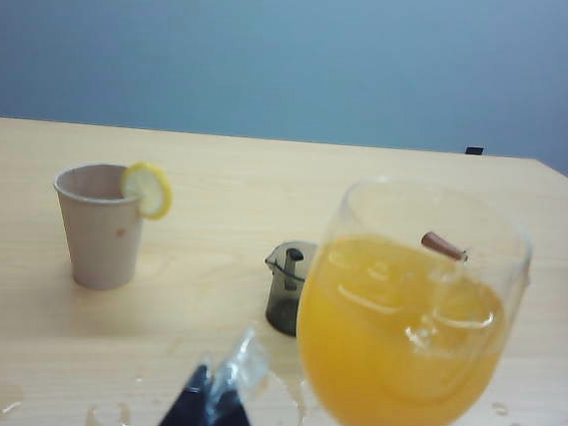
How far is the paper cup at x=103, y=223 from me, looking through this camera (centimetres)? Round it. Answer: 36 centimetres.
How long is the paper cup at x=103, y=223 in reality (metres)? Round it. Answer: 0.11 metres.
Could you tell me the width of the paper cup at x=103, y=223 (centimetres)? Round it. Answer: 6 centimetres.
